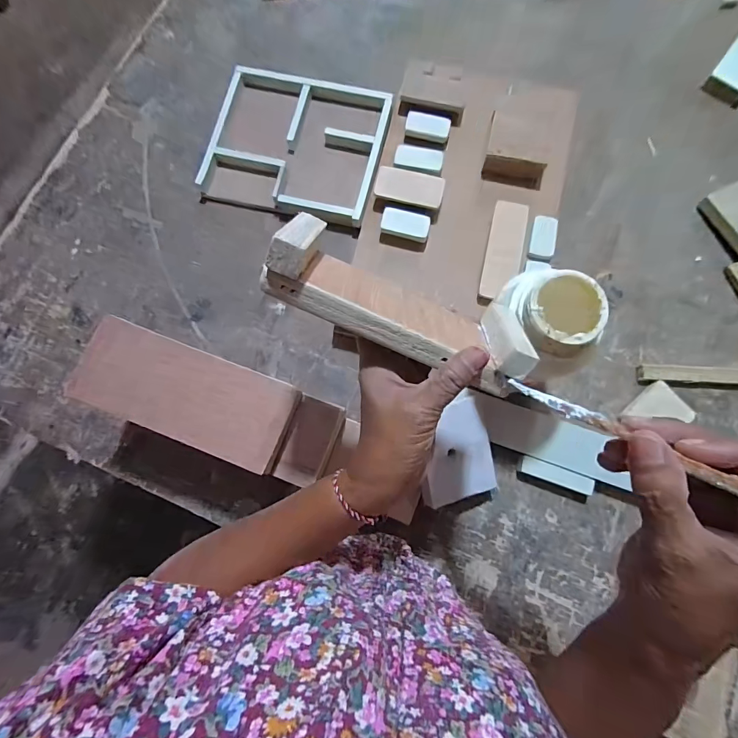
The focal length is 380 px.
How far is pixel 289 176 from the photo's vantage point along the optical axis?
521mm

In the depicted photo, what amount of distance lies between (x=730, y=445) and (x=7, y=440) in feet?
6.86

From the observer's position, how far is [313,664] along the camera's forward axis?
199 millimetres

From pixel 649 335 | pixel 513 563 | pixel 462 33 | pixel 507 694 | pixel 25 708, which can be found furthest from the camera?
pixel 462 33

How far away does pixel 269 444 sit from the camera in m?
0.34

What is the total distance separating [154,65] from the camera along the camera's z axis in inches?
22.34

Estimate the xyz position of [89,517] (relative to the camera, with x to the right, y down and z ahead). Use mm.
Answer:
(-1035, 549, 1412)

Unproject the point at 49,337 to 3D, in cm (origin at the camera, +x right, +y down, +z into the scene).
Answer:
(-41.3, -4.1, 49.3)

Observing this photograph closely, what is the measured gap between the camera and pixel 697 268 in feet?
1.63

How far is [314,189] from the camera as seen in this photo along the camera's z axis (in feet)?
1.72

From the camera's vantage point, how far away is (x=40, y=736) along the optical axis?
16.1 cm

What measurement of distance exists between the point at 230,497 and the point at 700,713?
54.9 cm

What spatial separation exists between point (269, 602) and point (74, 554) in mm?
1658

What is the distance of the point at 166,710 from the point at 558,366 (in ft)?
1.08

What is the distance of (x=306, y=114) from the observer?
0.52 m

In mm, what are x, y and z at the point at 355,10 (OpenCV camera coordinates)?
(-20, -549, 583)

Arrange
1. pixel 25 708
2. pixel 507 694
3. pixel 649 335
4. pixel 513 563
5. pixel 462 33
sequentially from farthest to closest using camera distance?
pixel 462 33 > pixel 649 335 > pixel 513 563 > pixel 507 694 > pixel 25 708

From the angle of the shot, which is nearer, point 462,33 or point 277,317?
point 277,317

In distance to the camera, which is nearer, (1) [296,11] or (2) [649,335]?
(2) [649,335]

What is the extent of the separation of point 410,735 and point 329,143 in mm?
597

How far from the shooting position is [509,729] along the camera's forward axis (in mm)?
207

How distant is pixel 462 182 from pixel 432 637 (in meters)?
0.50

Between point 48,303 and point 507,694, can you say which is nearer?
point 507,694
